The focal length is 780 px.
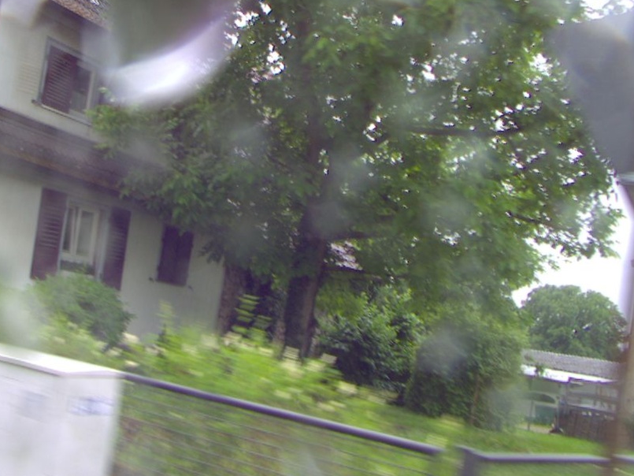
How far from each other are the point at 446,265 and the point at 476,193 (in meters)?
4.79

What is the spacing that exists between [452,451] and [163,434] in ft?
16.6

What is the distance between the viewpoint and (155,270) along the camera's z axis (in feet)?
49.8

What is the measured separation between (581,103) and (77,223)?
11.8 m

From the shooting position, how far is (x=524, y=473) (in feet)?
34.3

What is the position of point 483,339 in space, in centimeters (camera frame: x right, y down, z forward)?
(351, 214, 1773)

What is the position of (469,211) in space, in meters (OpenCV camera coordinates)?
(1.80, -0.29, 10.11)

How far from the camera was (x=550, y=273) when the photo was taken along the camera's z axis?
17108 millimetres

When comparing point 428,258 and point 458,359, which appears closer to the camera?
point 428,258

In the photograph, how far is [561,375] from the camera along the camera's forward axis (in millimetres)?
36204

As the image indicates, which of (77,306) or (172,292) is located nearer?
(77,306)

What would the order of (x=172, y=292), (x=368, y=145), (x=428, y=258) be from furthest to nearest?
1. (x=172, y=292)
2. (x=428, y=258)
3. (x=368, y=145)

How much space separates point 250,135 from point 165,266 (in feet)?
15.9

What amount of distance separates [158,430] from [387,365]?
11.0 meters

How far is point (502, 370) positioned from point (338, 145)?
26.6ft

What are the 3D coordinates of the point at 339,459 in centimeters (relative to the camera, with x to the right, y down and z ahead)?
(23, 234, 860)

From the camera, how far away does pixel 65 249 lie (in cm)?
1365

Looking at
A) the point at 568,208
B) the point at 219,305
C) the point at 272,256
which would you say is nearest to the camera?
the point at 272,256

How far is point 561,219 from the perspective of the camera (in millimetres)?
14774

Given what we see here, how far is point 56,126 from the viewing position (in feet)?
43.5

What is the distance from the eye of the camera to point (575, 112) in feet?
9.49

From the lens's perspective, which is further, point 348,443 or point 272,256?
point 272,256

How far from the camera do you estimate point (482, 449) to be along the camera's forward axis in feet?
40.2
